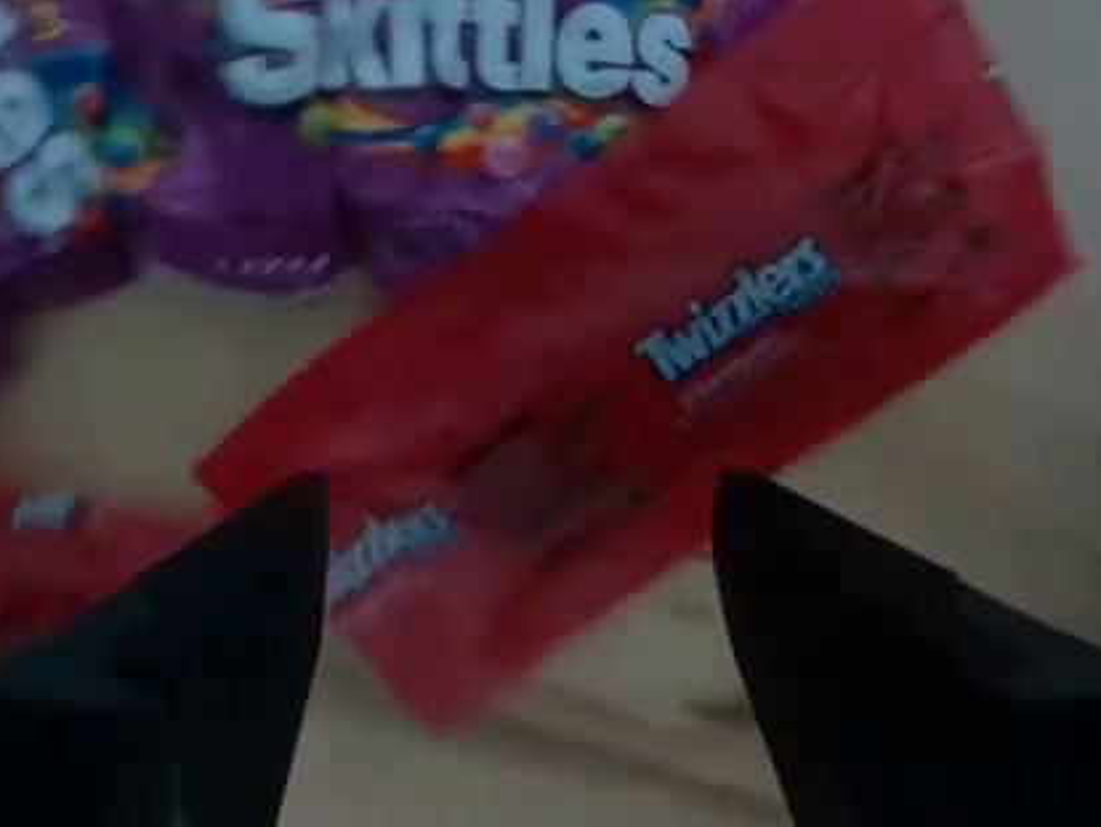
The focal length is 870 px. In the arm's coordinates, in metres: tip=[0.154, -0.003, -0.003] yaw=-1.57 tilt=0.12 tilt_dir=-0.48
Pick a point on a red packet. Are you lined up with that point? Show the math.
Red packet: at (682, 376)
Spot straight below the gripper: (502, 488)
Error right in the image ≈ 0.023 m
Error up in the image ≈ 0.015 m
Image right, in the arm's axes = (cos(yaw), sin(yaw)) = (cos(-1.57), sin(-1.57)) = (0.001, -1.000)
Image up, in the arm's axes = (-sin(yaw), cos(yaw)) = (1.000, 0.001)
Move = error right × image right + error up × image up = 0.023 × (0.001, -1.000) + 0.015 × (1.000, 0.001) = (0.015, -0.023) m
Goal = tip + move = (0.154, -0.003) + (0.015, -0.023) = (0.169, -0.026) m
Distance to move = √(0.015² + (-0.023)²) = 0.027 m
Lined up (within 0.02 m)? 0.027 ≥ 0.02, so no
